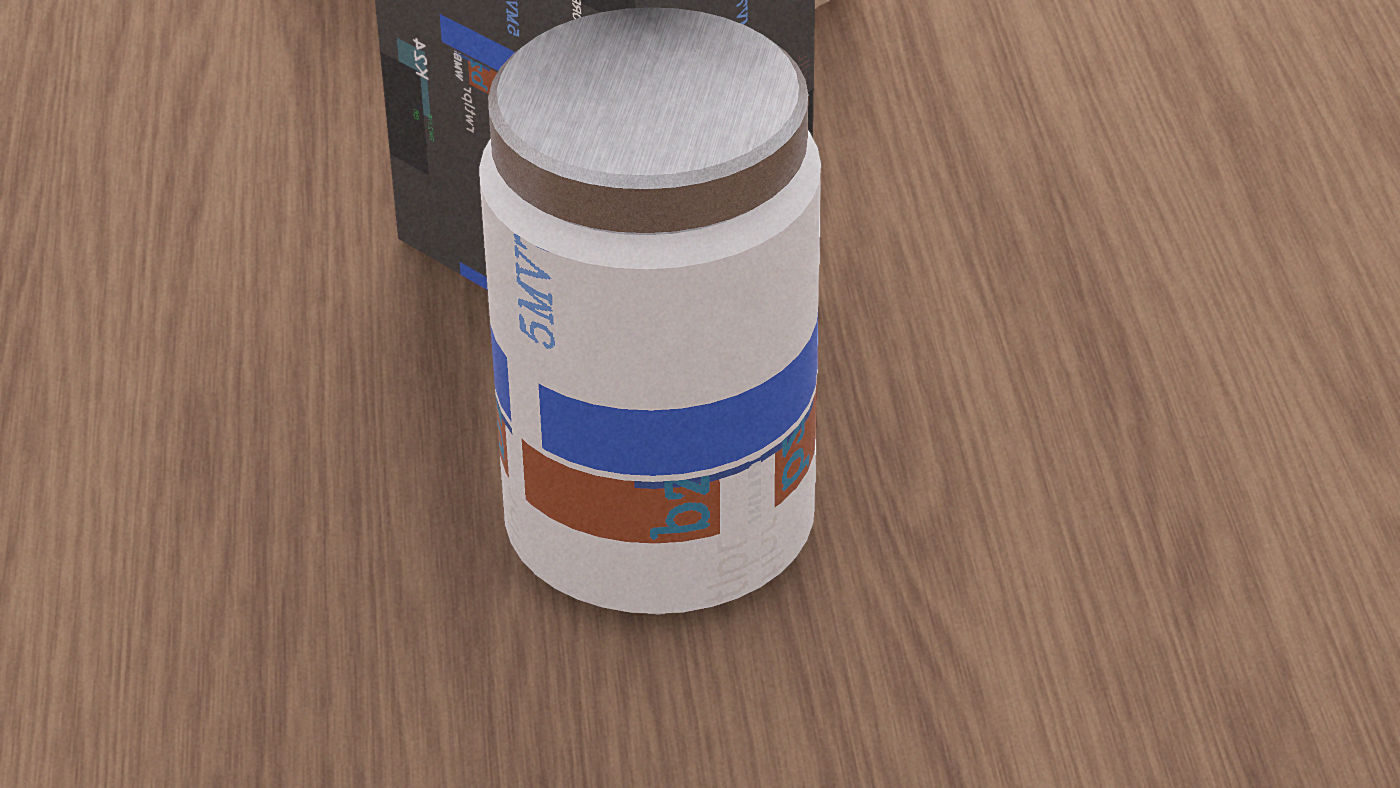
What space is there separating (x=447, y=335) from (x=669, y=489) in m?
0.131

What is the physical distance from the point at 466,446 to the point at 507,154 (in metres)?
0.129

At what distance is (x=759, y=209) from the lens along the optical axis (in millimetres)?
601

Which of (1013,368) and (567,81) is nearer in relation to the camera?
(567,81)

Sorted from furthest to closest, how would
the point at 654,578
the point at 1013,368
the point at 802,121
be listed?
the point at 1013,368 > the point at 654,578 > the point at 802,121

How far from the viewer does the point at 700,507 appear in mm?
636

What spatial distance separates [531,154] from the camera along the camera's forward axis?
59.2cm

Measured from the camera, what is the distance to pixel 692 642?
65.6cm

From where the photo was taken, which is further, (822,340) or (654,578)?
(822,340)

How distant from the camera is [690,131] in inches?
23.45

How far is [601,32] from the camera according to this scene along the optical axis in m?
0.625

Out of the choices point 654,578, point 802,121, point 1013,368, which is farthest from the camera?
point 1013,368

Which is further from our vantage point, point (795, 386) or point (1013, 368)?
point (1013, 368)

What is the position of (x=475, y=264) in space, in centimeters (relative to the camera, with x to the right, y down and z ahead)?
(-5.9, -3.4, 75.5)

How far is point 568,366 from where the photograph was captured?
0.615m

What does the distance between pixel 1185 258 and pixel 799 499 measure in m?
0.161

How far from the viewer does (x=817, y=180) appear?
0.616 meters

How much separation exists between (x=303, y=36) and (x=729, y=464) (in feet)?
0.924

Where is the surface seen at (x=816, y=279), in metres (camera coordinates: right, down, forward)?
(0.025, -0.025, 0.631)

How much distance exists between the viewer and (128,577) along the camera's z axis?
675 millimetres

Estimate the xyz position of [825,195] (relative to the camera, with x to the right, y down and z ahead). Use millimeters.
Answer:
(34, -54, 789)

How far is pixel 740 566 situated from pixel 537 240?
9.8 cm

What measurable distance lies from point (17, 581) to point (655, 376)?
169 millimetres
